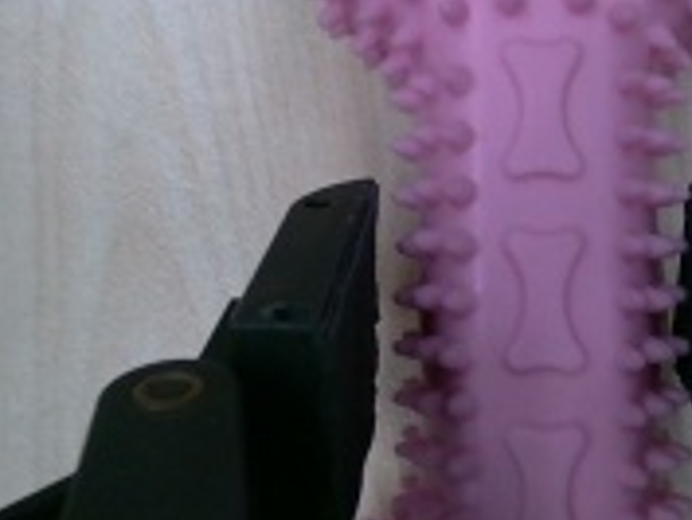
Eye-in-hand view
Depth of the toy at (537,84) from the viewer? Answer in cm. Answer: About 7.4 centimetres.
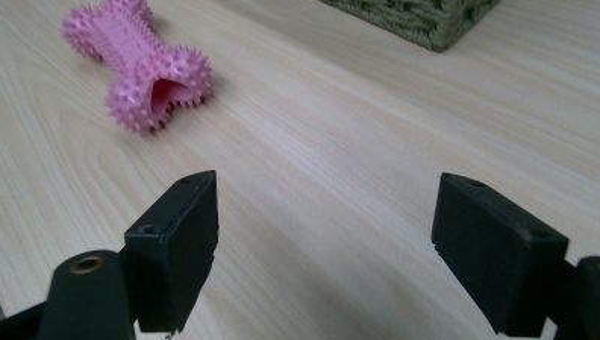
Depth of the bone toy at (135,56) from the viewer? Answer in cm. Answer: About 17.5 centimetres.
